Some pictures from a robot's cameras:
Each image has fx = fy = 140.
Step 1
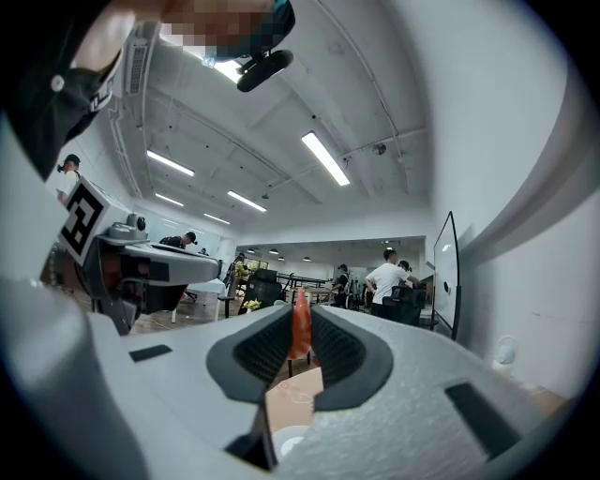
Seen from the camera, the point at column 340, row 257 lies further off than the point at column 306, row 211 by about 1.05 m.
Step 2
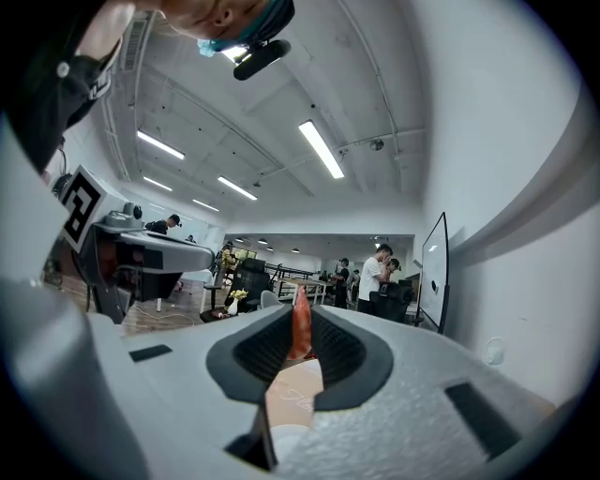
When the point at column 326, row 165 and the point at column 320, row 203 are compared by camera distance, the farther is the point at column 320, row 203.
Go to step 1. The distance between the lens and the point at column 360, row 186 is 3.18 m.
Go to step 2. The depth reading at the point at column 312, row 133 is 1.61 m.
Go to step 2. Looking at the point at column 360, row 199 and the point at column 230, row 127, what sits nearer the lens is the point at column 230, row 127.
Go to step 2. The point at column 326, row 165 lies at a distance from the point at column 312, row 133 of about 0.64 m.
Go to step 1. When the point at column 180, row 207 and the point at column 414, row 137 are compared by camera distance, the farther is the point at column 180, row 207.
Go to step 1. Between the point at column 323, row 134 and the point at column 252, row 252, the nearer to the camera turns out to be the point at column 323, row 134.
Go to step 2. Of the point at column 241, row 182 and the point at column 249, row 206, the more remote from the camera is the point at column 249, row 206.
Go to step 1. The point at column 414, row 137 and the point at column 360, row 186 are 1.79 m apart.
